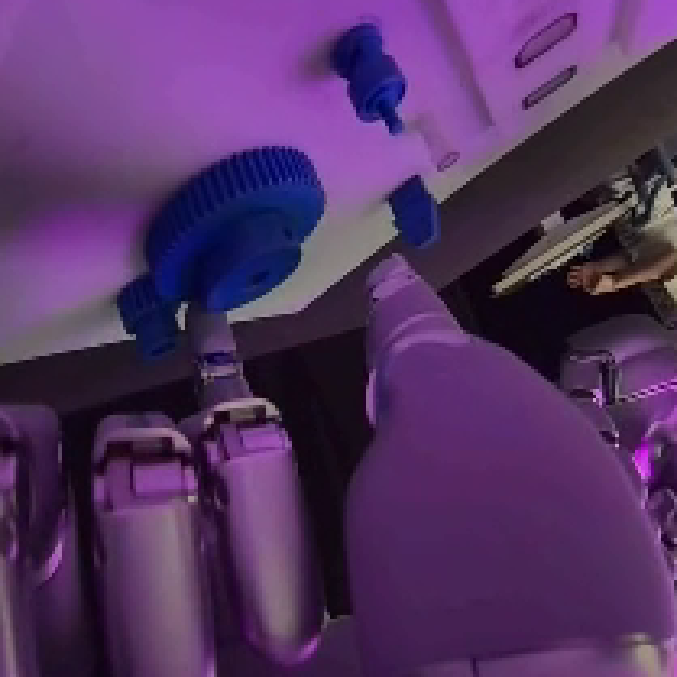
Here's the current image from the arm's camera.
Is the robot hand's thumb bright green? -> No, the thumb looks purple here, in the purplish light.
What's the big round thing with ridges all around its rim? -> It's a large blue toothed gear with a raised hub in the middle.
Estimate, in the real 3D scene, the distance from the blue gear at 241,221 to the small blue peg at 367,72. Reply in plain English. -> A string stretched from the blue gear at 241,221 to the small blue peg at 367,72 would measure 0.050m.
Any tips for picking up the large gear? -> Grip it by the raised hub or on opposite sides of the rim, and keep clear of the small part right beside it so you don't knock it.
Tell me how far into the scene the blue gear at 241,221 sits, measured from the camera. Reply in plain English. -> The z-distance from the camera to the blue gear at 241,221 is 0.124m.
